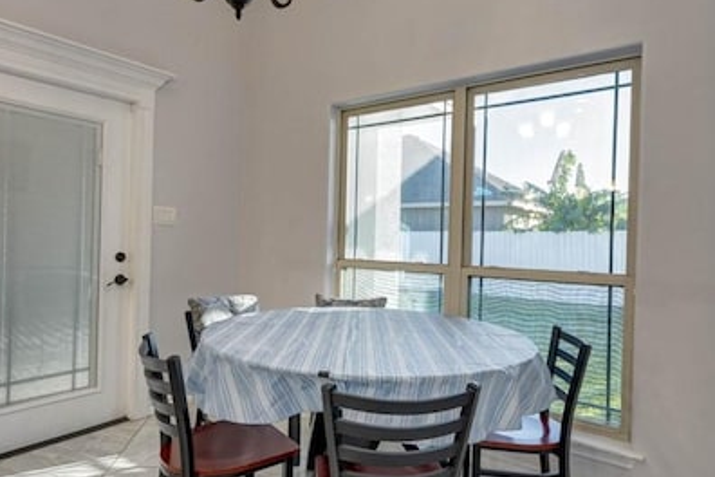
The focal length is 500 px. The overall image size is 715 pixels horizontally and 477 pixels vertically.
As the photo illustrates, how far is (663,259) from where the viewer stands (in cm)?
211

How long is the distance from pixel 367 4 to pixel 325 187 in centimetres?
114

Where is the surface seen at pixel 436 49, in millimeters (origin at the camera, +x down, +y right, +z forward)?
(-1042, 434, 2781)

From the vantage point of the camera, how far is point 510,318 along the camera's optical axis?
2.64 m

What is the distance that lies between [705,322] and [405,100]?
1909 mm

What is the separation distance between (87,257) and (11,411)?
88 cm

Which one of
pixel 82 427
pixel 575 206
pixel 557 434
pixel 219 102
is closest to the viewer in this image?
pixel 557 434

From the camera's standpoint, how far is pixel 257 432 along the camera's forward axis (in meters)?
1.81

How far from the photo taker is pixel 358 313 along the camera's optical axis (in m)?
2.30

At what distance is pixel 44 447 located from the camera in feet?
8.84

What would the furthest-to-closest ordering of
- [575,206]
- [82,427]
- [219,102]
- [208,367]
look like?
[219,102]
[82,427]
[575,206]
[208,367]

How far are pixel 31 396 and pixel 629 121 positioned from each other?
3327mm

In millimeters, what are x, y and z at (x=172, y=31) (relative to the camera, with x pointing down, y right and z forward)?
(-1331, -1194, 3253)

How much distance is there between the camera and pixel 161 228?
322 centimetres

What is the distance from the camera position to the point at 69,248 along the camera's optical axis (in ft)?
9.36

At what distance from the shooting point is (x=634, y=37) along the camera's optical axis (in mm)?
2173

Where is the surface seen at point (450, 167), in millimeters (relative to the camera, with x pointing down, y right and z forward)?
(-404, 528, 2848)

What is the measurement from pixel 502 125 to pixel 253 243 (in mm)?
1929

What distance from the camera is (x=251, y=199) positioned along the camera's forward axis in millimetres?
3670

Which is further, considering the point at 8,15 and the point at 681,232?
the point at 8,15

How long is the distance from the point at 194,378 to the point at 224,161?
2.23 metres

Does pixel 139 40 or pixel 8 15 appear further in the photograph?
pixel 139 40

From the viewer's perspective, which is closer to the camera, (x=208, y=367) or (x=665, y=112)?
(x=208, y=367)
